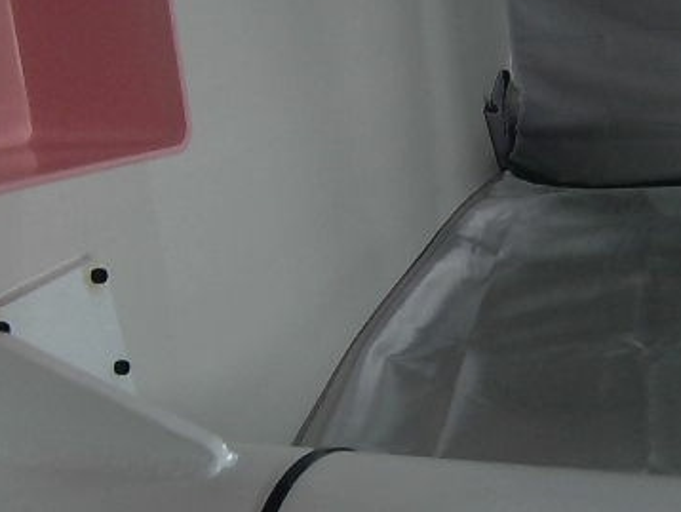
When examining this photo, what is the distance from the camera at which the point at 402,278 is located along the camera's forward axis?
1016mm

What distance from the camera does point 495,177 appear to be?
4.462 feet

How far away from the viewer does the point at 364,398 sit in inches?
33.14

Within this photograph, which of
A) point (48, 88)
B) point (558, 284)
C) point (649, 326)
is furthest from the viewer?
point (558, 284)

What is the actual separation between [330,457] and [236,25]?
42.1cm

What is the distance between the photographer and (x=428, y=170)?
3.615 ft

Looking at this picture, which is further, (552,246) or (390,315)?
(552,246)

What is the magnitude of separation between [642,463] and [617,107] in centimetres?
82.2

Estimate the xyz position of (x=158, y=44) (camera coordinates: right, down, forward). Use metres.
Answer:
(-0.094, -0.110, 0.463)

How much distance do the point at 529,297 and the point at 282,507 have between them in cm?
71.6

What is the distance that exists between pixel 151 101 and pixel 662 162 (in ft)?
3.68

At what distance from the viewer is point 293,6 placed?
78.8cm

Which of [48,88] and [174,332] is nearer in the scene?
[48,88]

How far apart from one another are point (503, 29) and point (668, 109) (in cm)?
29.4

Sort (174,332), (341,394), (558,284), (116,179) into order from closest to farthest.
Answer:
(116,179) < (174,332) < (341,394) < (558,284)

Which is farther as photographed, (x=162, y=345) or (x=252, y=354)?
(x=252, y=354)

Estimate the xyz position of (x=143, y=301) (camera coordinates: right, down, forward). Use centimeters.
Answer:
(-13.2, 3.1, 59.8)

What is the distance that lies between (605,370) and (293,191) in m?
0.37

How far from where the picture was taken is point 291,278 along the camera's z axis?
2.564 ft

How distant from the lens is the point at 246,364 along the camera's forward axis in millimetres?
712

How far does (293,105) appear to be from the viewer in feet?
2.58

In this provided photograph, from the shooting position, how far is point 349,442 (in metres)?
0.80

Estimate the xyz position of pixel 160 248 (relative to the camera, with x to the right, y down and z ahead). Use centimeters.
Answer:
(-12.4, -0.5, 61.3)
